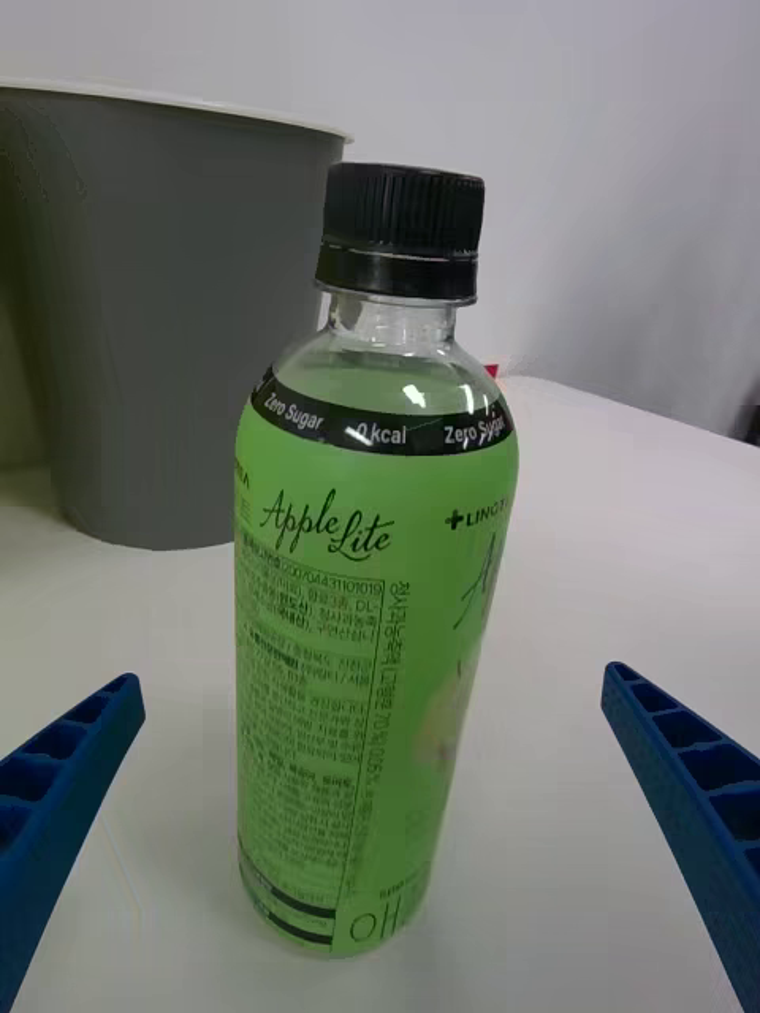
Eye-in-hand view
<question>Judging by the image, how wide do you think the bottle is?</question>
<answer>About 5.8 centimetres.</answer>
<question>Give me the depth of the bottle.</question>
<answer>Approximately 12.0 centimetres.</answer>
